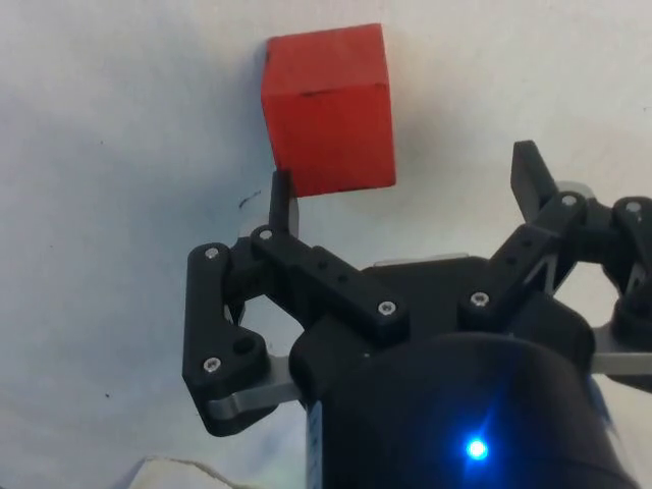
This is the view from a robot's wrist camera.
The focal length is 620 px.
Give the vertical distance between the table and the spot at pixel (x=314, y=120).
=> 50 mm.
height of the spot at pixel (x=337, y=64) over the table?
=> 32 mm.
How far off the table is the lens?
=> 261 mm.
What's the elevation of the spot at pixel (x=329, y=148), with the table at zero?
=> 50 mm.
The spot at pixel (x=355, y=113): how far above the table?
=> 50 mm.
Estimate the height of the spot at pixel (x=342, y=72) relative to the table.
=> 38 mm.
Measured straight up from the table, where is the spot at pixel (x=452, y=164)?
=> 0 mm.
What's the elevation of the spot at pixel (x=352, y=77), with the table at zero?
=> 43 mm.
